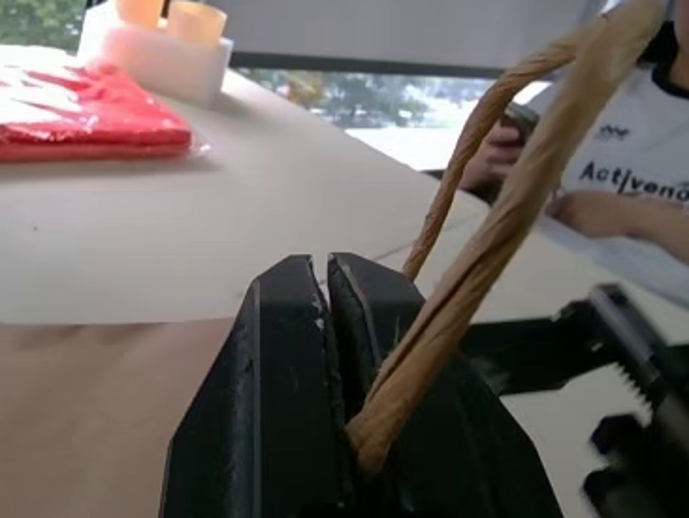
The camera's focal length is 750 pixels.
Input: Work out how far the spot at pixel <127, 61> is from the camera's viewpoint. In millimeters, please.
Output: 703 millimeters
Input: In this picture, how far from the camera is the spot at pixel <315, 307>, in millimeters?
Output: 79 millimeters
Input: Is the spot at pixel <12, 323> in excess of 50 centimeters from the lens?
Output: no
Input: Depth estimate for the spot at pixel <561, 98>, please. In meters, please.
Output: 0.063 meters
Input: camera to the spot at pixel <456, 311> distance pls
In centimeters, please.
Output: 6.3 centimeters
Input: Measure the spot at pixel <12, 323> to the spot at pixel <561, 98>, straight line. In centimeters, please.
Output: 33.4 centimeters
